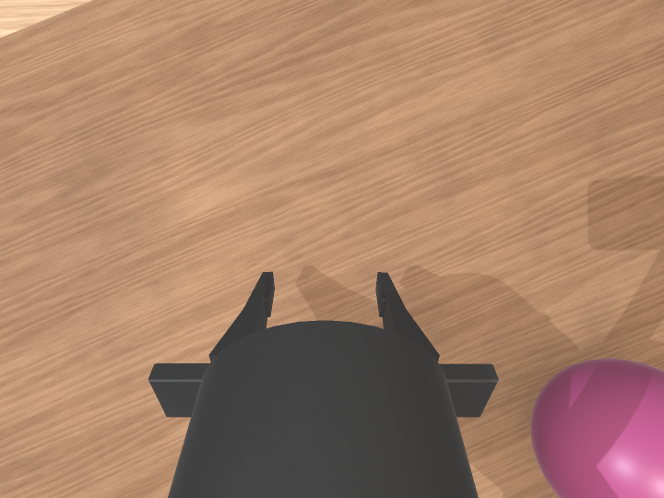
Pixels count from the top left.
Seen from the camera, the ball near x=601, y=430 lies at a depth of 13.3 cm.
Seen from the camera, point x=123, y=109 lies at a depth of 16.0 cm.
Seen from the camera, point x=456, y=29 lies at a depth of 16.5 cm.
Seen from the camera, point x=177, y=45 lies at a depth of 15.9 cm.
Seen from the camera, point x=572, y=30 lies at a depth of 16.9 cm.
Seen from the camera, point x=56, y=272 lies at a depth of 16.4 cm.
